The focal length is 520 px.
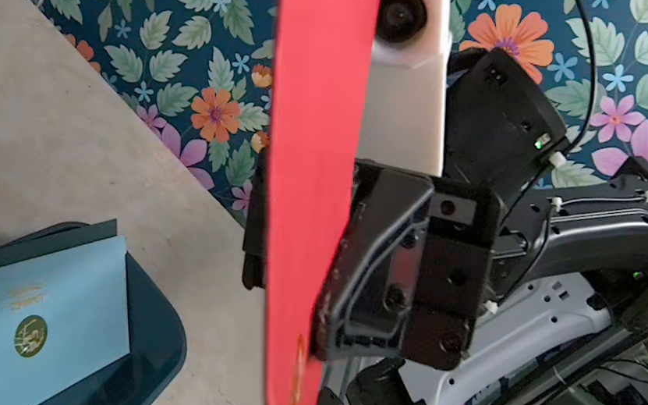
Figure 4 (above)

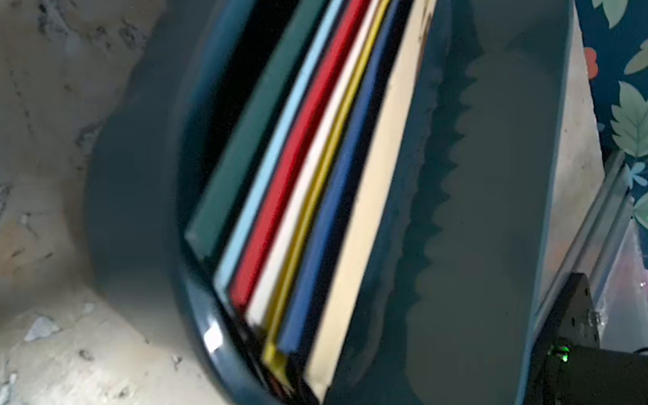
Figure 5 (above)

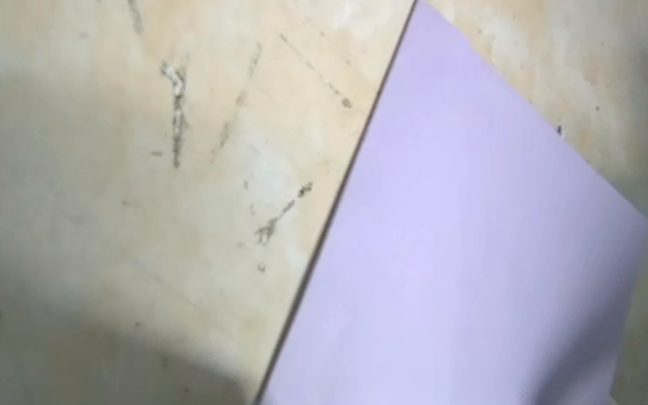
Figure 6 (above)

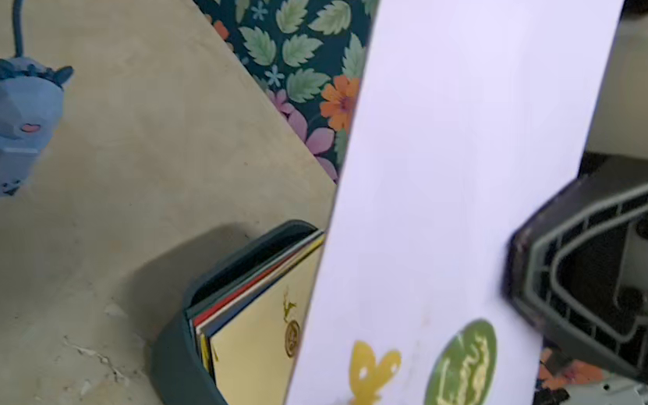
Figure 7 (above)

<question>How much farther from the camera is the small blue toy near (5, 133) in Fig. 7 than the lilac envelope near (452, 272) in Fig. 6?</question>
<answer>8.4 inches.</answer>
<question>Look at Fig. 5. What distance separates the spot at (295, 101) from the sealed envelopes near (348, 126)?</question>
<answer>0.6 inches.</answer>
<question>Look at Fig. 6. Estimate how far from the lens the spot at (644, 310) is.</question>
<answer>8.3 inches.</answer>
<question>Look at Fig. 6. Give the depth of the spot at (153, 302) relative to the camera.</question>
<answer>3.4 inches.</answer>
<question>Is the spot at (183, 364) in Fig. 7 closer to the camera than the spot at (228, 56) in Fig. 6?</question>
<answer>No.</answer>
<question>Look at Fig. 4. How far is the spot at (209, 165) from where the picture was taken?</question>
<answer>34.8 inches.</answer>
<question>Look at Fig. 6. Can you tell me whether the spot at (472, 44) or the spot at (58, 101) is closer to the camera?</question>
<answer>The spot at (58, 101).</answer>
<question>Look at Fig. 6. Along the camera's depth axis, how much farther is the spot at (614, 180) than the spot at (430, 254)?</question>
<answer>2.5 inches.</answer>
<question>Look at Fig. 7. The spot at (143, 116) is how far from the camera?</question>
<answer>22.6 inches.</answer>
